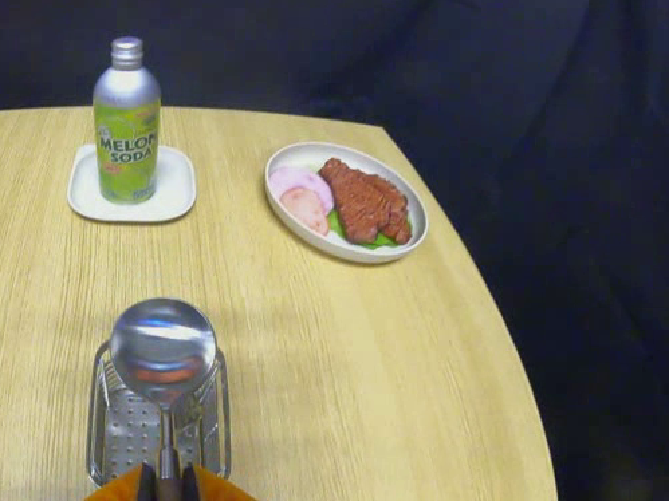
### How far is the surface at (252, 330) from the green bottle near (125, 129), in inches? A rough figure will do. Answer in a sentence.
The straight-line distance between the surface at (252, 330) and the green bottle near (125, 129) is 9 in.

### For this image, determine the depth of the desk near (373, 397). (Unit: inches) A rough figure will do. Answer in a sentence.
The desk near (373, 397) has a depth from the camera of 14 in.

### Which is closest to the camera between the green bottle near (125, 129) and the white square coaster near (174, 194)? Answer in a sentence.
Of the green bottle near (125, 129) and the white square coaster near (174, 194), the shallower in depth is the green bottle.

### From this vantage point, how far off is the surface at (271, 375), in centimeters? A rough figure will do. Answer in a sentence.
From the lens, the surface at (271, 375) is about 35 cm away.

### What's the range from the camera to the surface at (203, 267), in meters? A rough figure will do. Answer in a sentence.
The depth of the surface at (203, 267) is 0.41 m.

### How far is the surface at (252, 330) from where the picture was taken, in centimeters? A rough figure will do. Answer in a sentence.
The distance between the lens and the surface at (252, 330) is 37 cm.

